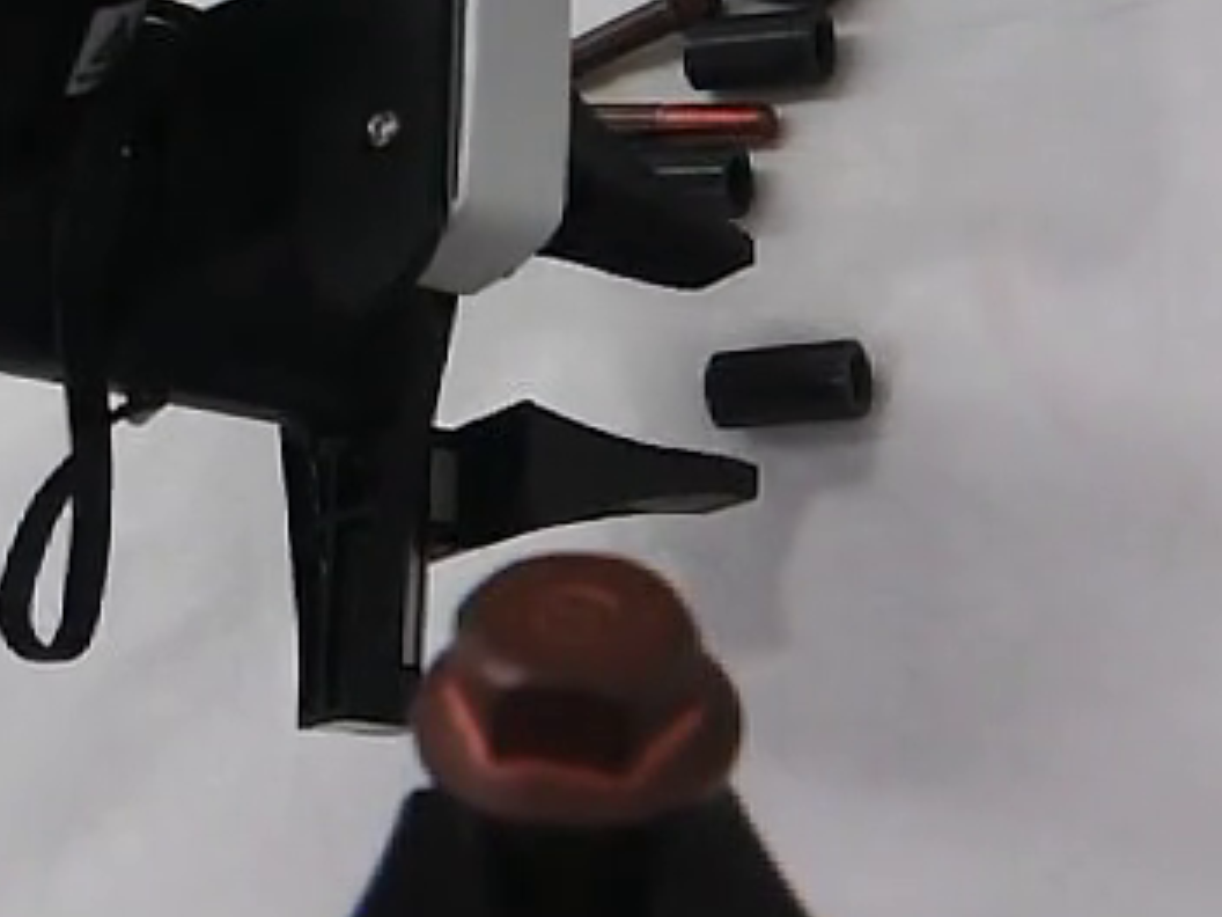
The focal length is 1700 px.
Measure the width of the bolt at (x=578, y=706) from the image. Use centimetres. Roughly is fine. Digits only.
2
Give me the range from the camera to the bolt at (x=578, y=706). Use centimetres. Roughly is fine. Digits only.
9
